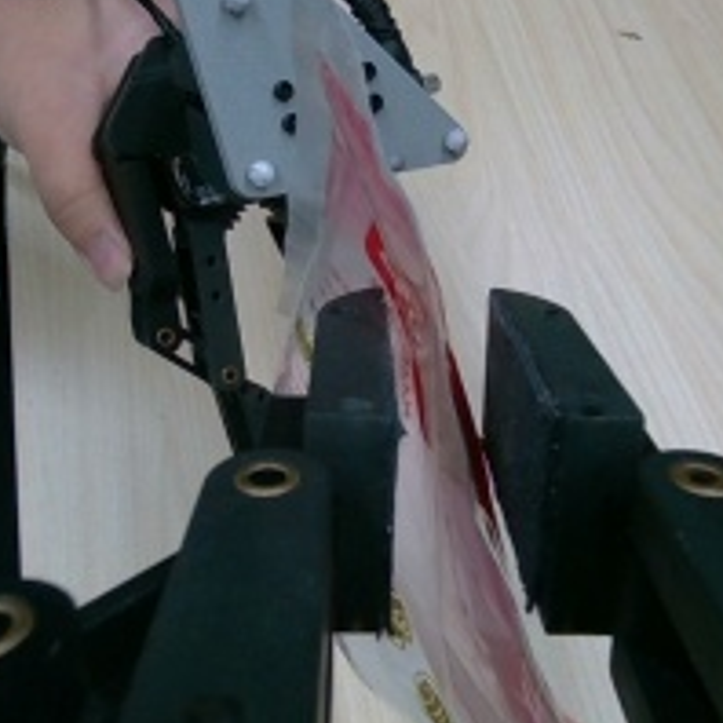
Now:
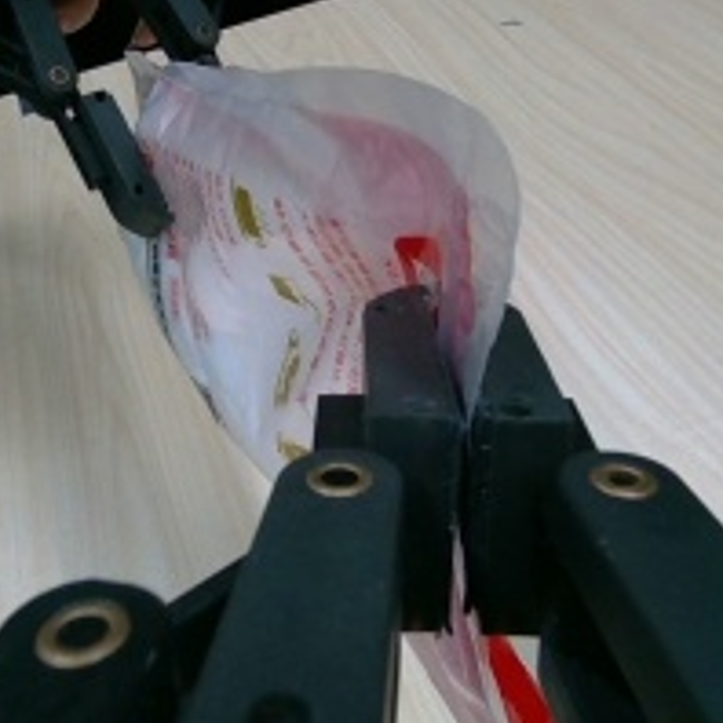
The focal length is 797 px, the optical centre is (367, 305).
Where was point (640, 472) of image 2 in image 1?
on the gripper
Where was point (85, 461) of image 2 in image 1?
[136, 479]
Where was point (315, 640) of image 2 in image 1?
on the gripper
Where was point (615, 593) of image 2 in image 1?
on the gripper
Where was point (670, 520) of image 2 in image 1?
on the gripper
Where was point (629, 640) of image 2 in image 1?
on the gripper
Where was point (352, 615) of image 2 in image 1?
on the gripper
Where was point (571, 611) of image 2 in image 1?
on the gripper
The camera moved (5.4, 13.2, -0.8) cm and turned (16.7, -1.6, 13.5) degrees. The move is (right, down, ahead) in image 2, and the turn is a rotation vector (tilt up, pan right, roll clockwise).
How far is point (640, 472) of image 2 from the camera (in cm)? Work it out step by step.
In image 1: it moves with the camera, so can't triangulate
Depth ≈ 7.3 cm
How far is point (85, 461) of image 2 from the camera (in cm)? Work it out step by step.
In image 1: (136, 479)
Lens distortion: small
Without the rotation = (136, 479) rotated by (-16.7, 1.6, -13.5) degrees = (214, 798)
Parallax in y = 798 - 461 = 337 px
Pixels from centre = 798 - 305 = 493 px
Depth = (focal length · move down - pixels from centre · move ahead) / parallax = (797 · 13.2 - 493 · (-0.8)) / 337 = (10520.4 - (-394.4)) / 337 = 10914.8 / 337 = 32.4 cm
